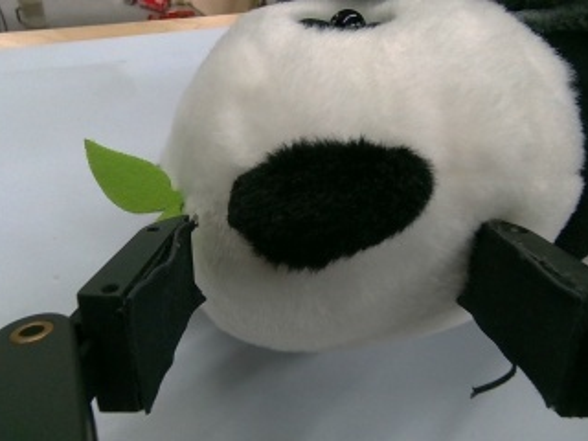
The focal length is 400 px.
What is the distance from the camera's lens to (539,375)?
7.1 centimetres

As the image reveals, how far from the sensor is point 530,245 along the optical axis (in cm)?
7.9

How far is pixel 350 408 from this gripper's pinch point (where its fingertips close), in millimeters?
75

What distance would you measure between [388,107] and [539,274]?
5.4 cm

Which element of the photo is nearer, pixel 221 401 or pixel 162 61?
pixel 221 401

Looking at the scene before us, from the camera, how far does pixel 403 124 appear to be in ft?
0.333

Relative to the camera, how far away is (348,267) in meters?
0.094

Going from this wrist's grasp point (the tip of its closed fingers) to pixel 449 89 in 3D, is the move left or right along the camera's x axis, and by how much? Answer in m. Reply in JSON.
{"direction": "right", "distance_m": 0.030}

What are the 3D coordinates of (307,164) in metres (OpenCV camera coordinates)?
(0.004, -0.014, 0.102)

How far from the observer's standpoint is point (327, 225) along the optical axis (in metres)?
0.091

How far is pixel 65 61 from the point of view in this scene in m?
0.267

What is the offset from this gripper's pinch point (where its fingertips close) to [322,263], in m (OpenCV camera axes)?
(-0.004, 0.002, -0.024)

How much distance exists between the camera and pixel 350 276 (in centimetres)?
9.5

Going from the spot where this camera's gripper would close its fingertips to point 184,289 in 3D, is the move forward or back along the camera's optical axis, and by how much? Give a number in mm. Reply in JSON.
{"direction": "back", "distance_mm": 26}

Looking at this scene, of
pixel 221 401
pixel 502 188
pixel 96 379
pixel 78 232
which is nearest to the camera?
pixel 96 379

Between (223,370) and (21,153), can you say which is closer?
(223,370)

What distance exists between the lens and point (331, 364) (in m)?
0.162

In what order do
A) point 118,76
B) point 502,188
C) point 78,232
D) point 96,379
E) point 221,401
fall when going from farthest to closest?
1. point 118,76
2. point 78,232
3. point 221,401
4. point 502,188
5. point 96,379

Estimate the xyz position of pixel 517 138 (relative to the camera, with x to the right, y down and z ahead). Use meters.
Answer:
(0.058, -0.021, 0.103)

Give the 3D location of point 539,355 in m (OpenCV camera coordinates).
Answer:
(0.044, 0.024, 0.071)

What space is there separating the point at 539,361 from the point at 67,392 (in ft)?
0.250

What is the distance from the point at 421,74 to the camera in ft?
0.342

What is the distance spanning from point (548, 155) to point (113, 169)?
0.370ft

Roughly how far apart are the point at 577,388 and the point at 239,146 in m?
0.085

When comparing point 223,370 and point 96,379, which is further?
point 223,370

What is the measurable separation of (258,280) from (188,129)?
3.9 centimetres
